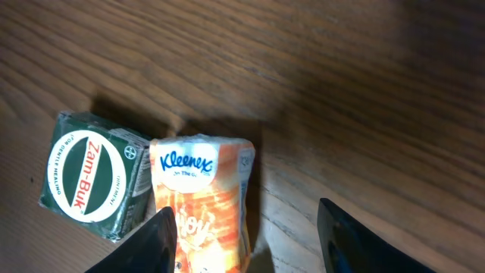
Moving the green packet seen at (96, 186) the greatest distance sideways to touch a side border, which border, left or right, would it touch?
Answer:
Right.
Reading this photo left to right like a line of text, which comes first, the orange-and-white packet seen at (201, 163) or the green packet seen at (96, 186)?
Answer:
The green packet.
